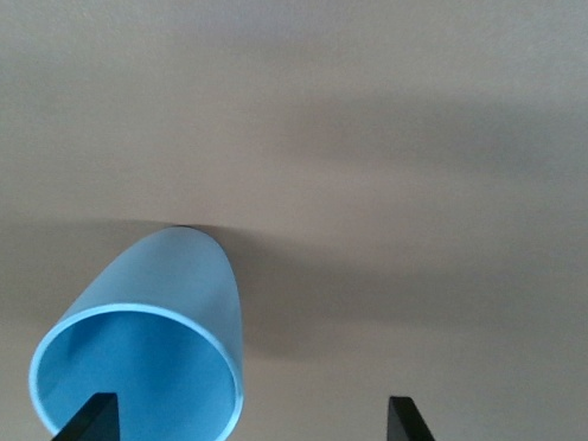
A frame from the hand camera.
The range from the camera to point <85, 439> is 12 centimetres.
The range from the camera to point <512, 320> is 28 centimetres.
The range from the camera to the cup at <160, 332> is 25 centimetres.
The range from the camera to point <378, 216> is 26 centimetres.
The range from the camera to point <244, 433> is 31 centimetres.
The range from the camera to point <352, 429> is 31 centimetres.
